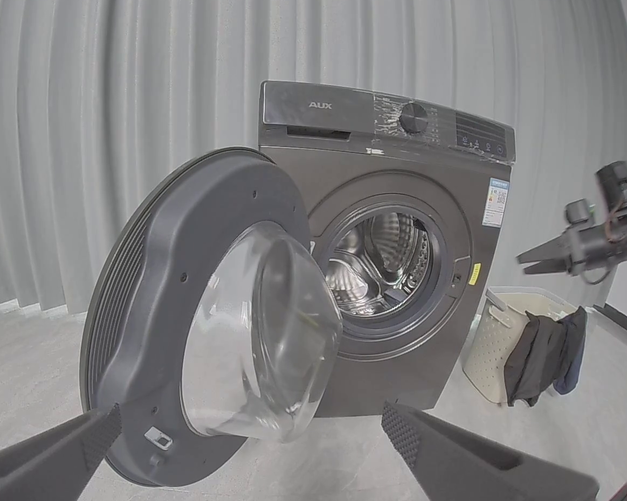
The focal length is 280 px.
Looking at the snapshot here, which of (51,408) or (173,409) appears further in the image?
(51,408)

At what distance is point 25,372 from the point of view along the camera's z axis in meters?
0.587

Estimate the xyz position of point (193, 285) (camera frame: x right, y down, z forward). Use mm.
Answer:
(-99, 29, 219)

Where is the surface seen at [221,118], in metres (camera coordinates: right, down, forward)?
(-0.318, -0.493, 0.944)

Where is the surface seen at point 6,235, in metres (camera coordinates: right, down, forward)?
(-1.351, -0.093, 0.780)

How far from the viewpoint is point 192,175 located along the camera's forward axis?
227 millimetres

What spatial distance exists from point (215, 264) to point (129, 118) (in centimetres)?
96.9

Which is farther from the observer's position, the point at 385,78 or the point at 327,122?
the point at 385,78

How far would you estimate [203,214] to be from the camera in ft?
0.723

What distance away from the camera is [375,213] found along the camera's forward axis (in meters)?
0.580

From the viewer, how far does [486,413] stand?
830 millimetres

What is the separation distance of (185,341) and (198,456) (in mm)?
159

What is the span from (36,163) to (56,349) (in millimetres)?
786

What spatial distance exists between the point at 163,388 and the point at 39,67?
1.354 metres

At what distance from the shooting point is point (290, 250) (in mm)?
310

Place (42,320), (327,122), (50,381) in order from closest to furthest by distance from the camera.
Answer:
(327,122) < (50,381) < (42,320)

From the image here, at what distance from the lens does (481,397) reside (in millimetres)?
908

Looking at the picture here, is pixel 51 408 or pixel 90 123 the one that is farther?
pixel 90 123

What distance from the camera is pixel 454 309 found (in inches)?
27.49

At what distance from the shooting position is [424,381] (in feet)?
2.496

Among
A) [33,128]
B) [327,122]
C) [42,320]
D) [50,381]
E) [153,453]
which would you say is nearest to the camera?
[153,453]

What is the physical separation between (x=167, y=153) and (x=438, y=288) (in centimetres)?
100.7

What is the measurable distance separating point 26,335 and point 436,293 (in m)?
1.522
